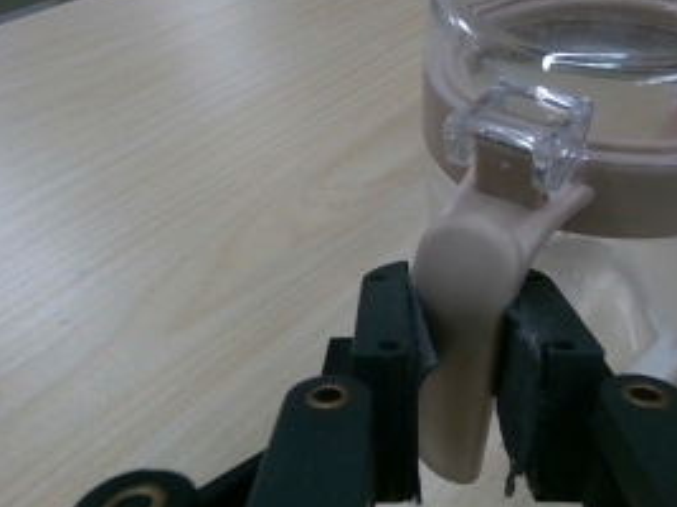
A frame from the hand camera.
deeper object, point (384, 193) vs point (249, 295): Point (384, 193).
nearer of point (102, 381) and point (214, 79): Point (102, 381).
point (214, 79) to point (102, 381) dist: 20 centimetres.
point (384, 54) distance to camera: 33 centimetres.
